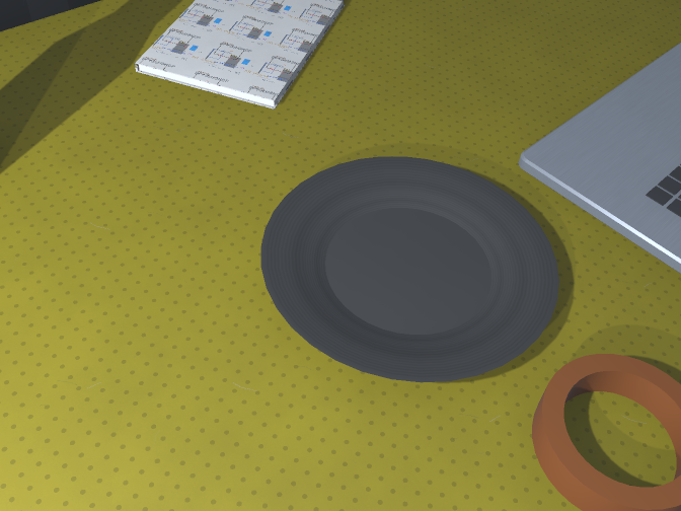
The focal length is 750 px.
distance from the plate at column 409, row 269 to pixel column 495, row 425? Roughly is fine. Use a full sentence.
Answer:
A string stretched from the plate at column 409, row 269 to pixel column 495, row 425 would measure 13 cm.
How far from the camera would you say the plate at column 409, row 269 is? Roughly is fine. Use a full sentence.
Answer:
Relative to the camera, the plate at column 409, row 269 sits at a depth of 53 cm.
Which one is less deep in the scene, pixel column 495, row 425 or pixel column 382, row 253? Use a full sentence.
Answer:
Comparing pixel column 495, row 425 with pixel column 382, row 253, the nearer to the camera is pixel column 495, row 425.
